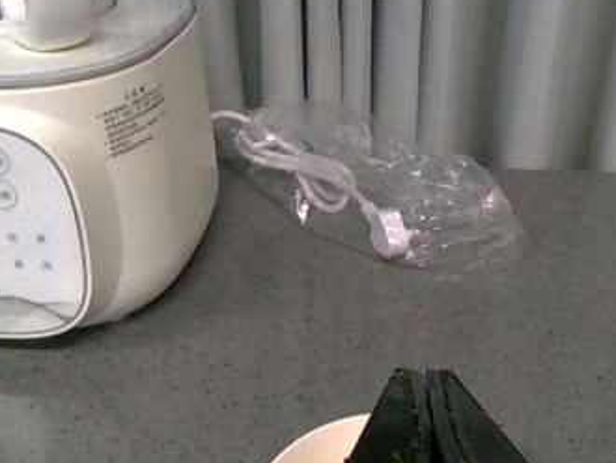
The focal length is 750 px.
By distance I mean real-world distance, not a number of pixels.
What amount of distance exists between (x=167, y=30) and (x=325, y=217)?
198 mm

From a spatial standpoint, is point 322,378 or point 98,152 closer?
point 98,152

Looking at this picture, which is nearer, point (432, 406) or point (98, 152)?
point (432, 406)

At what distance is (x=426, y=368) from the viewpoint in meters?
0.431

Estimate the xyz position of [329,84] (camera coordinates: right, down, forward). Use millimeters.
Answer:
(18, -122, 620)

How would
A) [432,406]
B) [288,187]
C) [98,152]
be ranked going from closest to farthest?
[432,406] < [98,152] < [288,187]

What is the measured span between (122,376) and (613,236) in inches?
14.38

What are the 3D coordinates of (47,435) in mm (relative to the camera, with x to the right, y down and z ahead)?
(-134, 106, 390)

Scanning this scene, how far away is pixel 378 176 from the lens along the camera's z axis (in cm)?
54.6

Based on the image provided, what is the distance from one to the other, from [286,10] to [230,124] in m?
0.107

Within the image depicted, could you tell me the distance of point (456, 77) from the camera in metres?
0.617

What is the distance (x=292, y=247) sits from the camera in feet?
1.771

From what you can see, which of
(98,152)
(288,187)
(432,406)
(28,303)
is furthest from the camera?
(288,187)

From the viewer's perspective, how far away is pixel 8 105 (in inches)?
14.11

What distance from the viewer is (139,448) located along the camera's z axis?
38.1cm

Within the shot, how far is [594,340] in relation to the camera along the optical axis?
0.447 m

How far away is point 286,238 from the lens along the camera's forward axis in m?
0.550

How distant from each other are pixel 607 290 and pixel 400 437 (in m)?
0.450

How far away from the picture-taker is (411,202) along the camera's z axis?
0.520 metres

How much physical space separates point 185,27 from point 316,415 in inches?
9.26

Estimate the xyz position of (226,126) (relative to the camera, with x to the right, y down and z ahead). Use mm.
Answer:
(-68, -89, 634)

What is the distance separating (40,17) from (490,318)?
309 millimetres

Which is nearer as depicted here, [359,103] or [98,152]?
[98,152]
